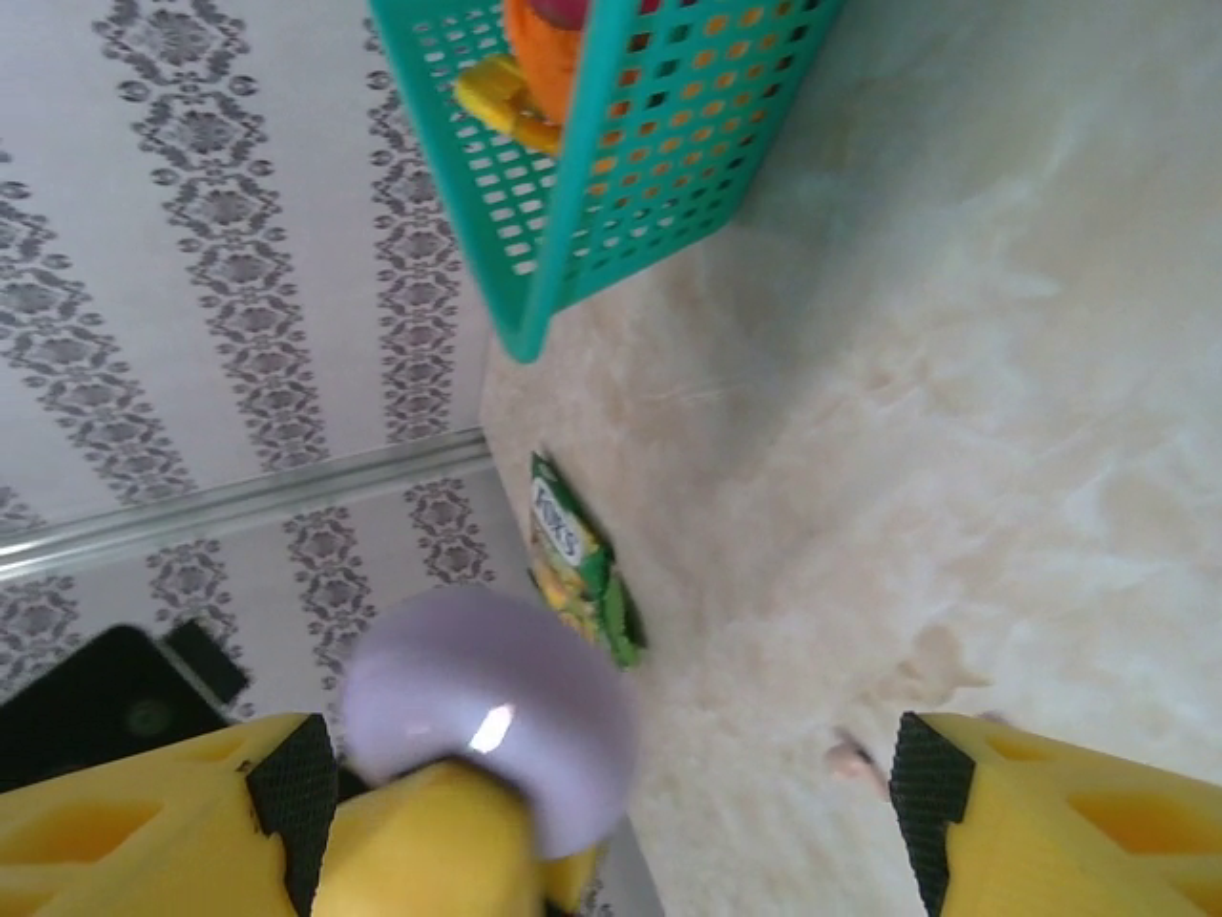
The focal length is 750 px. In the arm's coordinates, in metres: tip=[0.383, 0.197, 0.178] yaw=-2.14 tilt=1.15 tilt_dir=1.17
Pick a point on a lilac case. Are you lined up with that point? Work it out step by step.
Lilac case: pixel (487, 709)
Where the gripper would land if lowered straight down: right of the image
Offset right in the image ≈ -0.016 m
Offset up in the image ≈ -0.004 m
Image right, in the arm's axes = (cos(yaw), sin(yaw)) = (cos(-2.14), sin(-2.14)) = (-0.539, -0.842)
Image up, in the arm's axes = (-sin(yaw), cos(yaw)) = (0.842, -0.539)
Move = offset right × image right + offset up × image up = -0.016 × (-0.539, -0.842) + (-0.004) × (0.842, -0.539) = (0.005, 0.016) m
Goal = tip + move = (0.383, 0.197) + (0.005, 0.016) = (0.388, 0.213) m
Distance to move = √(0.005² + 0.016²) = 0.017 m
Lined up (within 0.02 m)? 0.017 < 0.02, so yes
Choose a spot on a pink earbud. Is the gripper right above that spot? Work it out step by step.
Pink earbud: pixel (850, 759)
Where the gripper would land if lowered straight down: right of the image
Offset right in the image ≈ -0.088 m
Offset up in the image ≈ -0.214 m
Image right, in the arm's axes = (cos(yaw), sin(yaw)) = (cos(-2.14), sin(-2.14)) = (-0.539, -0.842)
Image up, in the arm's axes = (-sin(yaw), cos(yaw)) = (0.842, -0.539)
Move = offset right × image right + offset up × image up = -0.088 × (-0.539, -0.842) + (-0.214) × (0.842, -0.539) = (-0.133, 0.189) m
Goal = tip + move = (0.383, 0.197) + (-0.133, 0.189) = (0.250, 0.386) m
Distance to move = √((-0.133)² + 0.189²) = 0.231 m
Lined up (within 0.02 m)? 0.231 ≥ 0.02, so no
